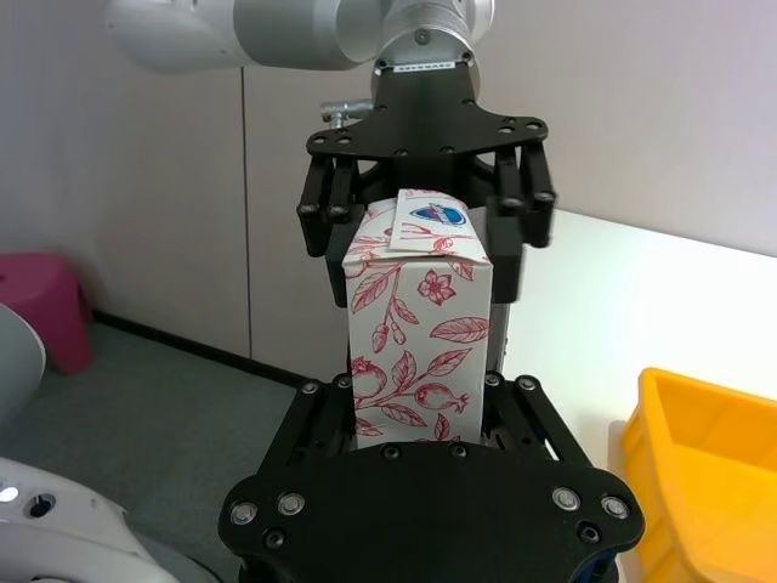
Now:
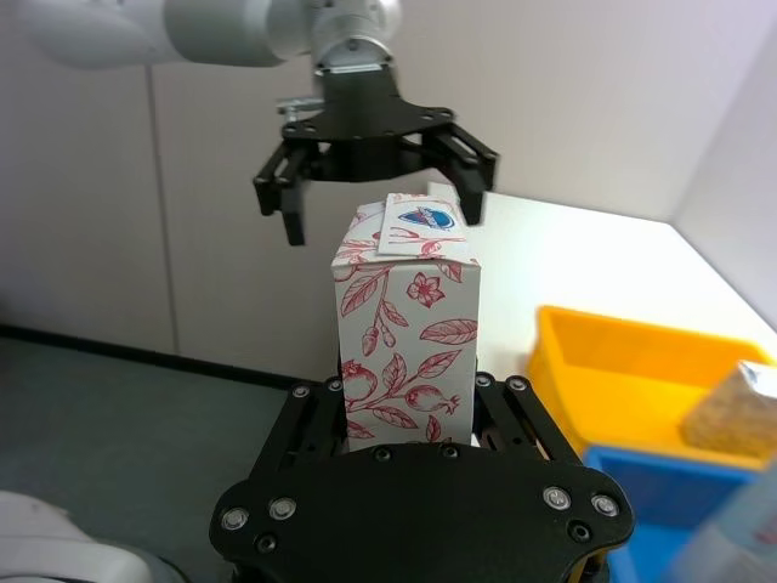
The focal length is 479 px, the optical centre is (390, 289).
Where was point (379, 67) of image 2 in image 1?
[454, 65]
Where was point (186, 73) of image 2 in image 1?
[275, 80]
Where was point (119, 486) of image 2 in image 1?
[180, 484]
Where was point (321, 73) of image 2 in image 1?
[380, 72]
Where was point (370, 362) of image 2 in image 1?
moved
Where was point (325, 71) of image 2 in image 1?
[386, 69]
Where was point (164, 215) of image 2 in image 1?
[246, 220]
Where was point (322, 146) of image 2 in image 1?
[362, 165]
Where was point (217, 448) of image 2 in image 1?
hidden
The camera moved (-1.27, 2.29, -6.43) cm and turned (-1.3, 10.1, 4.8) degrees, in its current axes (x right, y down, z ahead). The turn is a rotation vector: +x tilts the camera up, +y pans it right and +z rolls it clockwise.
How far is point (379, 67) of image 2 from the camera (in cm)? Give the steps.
In image 1: (454, 65)
Lens distortion: small
With the camera's turn undone = (454, 65) rotated by (1.3, -10.1, -4.8) degrees = (350, 52)
Parallax in x = 350 - 379 = -29 px
Pixels from centre = 350 - 390 = -40 px
Depth = (focal length * move right - pixels from centre * move ahead) / parallax = (479 * (-1.27) - (-40) * (-6.43)) / (-29) = (-608.33 - 257.2) / (-29) = -865.53 / (-29) = 29.8 cm
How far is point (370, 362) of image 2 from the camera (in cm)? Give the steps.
In image 1: it moved, so can't triangulate
Estimated depth ≈ 13.3 cm
